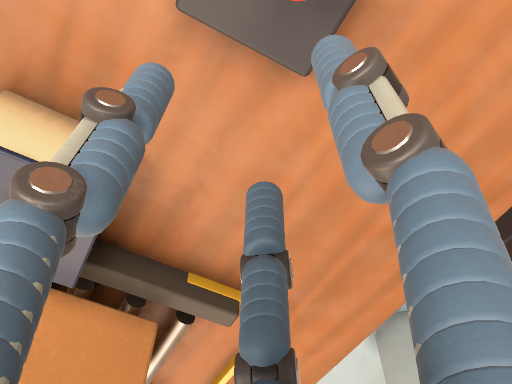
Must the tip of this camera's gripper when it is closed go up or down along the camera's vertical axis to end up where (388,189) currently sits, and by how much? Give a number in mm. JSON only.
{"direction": "down", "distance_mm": 21}

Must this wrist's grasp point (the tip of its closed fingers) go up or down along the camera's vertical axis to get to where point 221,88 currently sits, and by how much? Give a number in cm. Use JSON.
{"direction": "up", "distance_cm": 8.3}

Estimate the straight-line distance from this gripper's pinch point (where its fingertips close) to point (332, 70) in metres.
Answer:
0.04

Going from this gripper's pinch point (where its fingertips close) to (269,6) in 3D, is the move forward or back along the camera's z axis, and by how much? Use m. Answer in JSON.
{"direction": "forward", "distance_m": 0.204}

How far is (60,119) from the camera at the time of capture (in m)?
0.47

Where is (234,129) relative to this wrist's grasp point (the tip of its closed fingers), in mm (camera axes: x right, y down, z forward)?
(-21, -45, 322)

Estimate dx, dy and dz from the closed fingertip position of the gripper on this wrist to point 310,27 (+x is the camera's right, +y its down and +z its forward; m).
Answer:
(0.048, -0.115, 0.214)

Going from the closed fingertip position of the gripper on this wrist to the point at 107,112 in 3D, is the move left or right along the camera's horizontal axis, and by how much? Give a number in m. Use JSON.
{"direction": "left", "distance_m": 0.038}

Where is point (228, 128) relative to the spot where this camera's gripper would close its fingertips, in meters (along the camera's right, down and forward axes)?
(-0.027, -0.046, 0.321)

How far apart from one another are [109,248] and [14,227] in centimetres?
51.7

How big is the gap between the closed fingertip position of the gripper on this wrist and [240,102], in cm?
31.2

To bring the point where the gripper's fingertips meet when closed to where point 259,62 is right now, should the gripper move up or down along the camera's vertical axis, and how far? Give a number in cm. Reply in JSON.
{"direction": "up", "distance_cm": 10.5}

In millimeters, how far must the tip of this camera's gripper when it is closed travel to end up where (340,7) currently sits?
251

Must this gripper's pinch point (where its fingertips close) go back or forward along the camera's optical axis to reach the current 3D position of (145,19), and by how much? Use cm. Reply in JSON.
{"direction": "forward", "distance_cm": 25.5}

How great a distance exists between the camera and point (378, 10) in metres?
0.41

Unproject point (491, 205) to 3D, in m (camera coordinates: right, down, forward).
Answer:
(0.282, 0.016, 0.544)

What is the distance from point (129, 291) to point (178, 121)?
23.3cm

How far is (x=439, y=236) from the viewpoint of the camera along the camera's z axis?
0.07 m

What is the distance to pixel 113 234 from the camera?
1.894 ft

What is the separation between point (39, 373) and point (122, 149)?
460 millimetres
